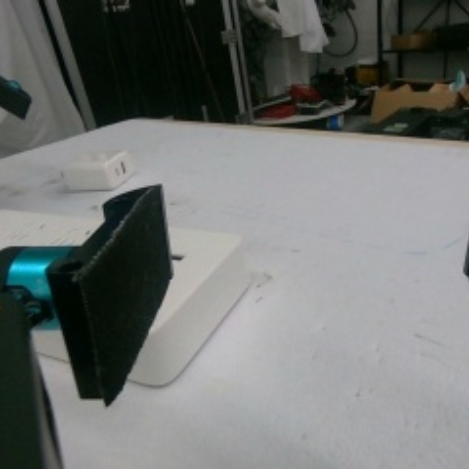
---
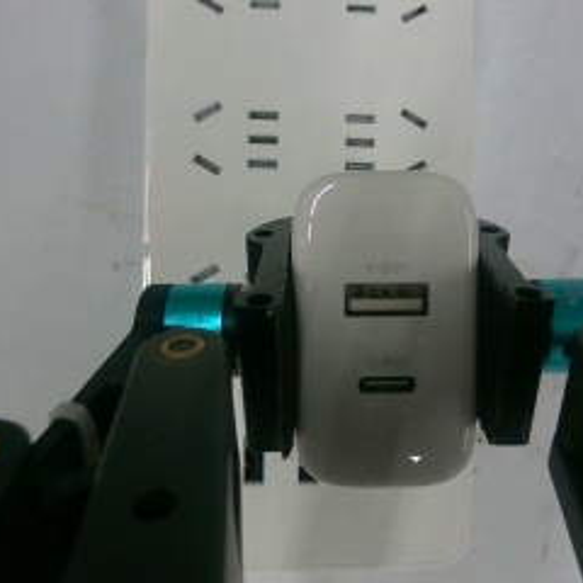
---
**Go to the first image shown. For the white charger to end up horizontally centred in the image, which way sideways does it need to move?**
Right.

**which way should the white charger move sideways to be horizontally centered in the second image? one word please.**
Left.

